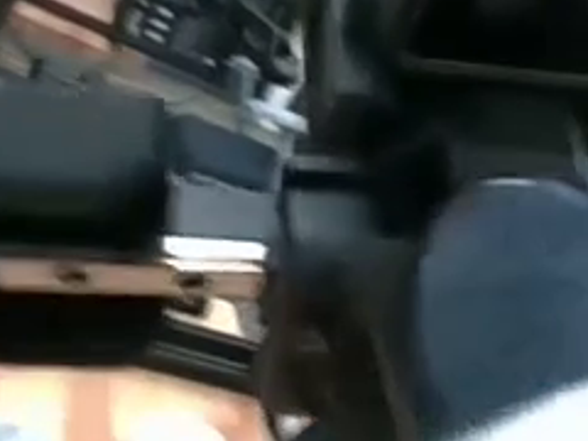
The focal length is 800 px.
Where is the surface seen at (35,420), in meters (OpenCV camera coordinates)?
(-0.193, 0.151, 0.603)

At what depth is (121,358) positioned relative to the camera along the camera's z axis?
166mm

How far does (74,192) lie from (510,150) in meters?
0.073

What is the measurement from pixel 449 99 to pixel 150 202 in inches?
2.22

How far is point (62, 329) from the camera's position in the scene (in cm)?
16.0

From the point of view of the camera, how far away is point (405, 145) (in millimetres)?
142

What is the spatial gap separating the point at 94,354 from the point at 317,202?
6.0 cm

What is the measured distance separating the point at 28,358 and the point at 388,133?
83 mm

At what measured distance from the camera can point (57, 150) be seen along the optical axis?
0.124 meters

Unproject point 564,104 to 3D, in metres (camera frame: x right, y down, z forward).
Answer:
(0.051, -0.022, 0.147)

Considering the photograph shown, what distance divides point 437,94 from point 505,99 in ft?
0.042

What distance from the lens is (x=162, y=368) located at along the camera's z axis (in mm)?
739

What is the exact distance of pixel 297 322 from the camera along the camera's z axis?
0.432 ft

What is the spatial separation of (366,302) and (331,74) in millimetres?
48

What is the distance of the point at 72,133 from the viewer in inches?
4.97

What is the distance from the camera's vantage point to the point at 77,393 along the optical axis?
2.143 feet

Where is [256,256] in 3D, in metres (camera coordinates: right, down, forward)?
(-0.007, 0.007, 0.146)

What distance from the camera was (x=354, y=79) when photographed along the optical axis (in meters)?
0.145
